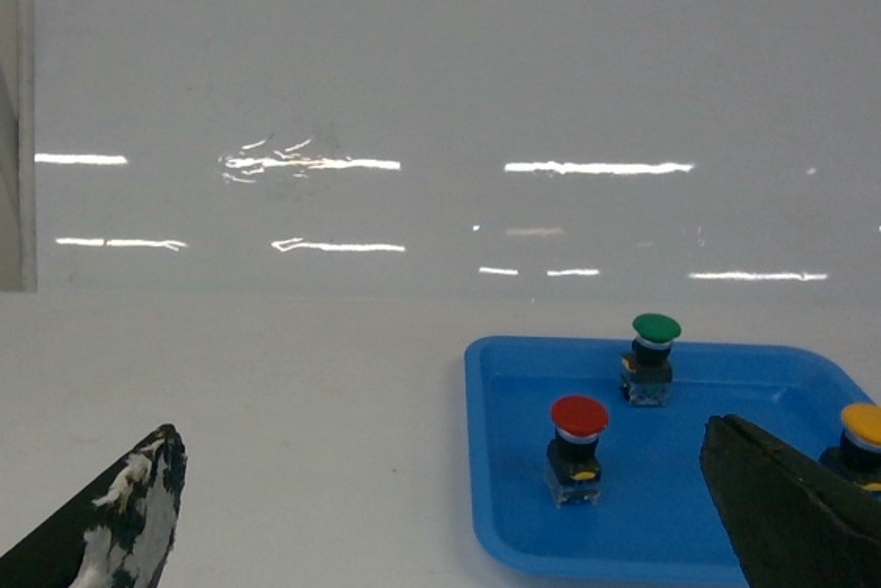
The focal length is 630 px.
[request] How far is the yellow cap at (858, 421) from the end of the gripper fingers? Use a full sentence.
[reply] From the fingertips, the distance to the yellow cap at (858, 421) comes to 17.6 in.
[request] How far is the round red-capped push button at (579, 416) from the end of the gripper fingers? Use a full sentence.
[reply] From the fingertips, the distance to the round red-capped push button at (579, 416) comes to 13.8 in.
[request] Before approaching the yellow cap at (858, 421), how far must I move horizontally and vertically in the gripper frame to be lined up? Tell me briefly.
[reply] Move the gripper 12.1 in right and 8.3 in down.
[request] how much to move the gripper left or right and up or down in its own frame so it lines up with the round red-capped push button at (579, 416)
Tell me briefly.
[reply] Move the gripper 4.8 in right and 8.4 in down.
